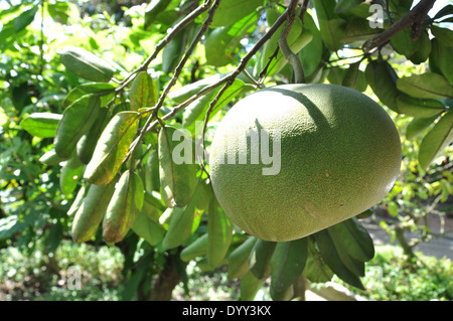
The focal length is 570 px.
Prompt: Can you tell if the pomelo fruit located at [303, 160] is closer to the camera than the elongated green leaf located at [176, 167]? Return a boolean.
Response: true

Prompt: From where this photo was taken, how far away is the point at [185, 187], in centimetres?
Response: approx. 60.5 centimetres

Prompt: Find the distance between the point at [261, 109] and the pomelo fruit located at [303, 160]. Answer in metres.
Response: approx. 0.067 metres

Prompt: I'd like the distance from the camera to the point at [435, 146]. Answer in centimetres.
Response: approx. 77.0 centimetres

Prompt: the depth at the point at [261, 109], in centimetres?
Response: approx. 53.8 centimetres

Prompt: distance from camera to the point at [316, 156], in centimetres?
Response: approx. 50.9 centimetres

